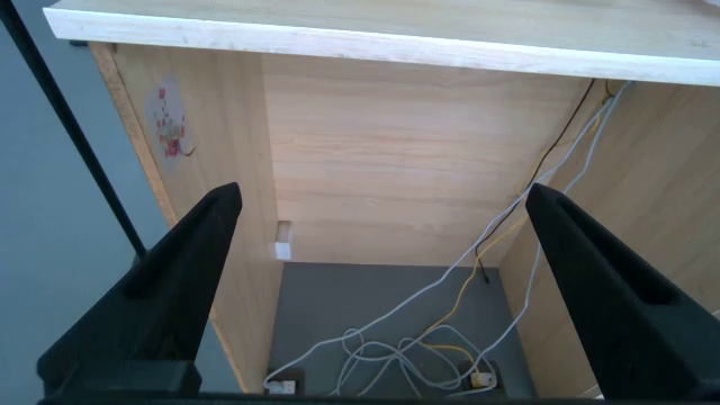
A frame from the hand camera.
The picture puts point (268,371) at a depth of 106.4 cm.
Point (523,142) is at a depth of 95.0 cm.
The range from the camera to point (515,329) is 121.7 cm.
